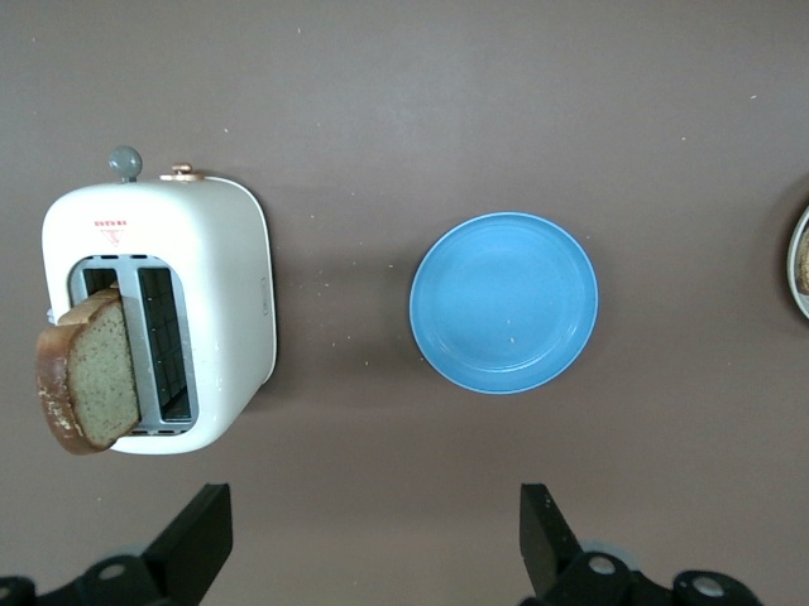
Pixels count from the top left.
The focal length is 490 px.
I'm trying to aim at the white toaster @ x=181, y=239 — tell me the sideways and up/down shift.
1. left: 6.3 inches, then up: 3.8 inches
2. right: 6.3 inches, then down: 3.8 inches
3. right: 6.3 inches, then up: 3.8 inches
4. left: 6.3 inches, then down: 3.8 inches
1. left: 6.3 inches, then up: 3.8 inches

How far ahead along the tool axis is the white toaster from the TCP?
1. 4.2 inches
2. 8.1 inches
2. 8.1 inches

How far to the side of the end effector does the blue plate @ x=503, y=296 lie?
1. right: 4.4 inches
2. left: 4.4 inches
1. right: 4.4 inches

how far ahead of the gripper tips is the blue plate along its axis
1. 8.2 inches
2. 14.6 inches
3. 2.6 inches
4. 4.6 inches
2. 14.6 inches

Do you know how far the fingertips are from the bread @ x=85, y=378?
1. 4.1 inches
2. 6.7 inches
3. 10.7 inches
3. 10.7 inches

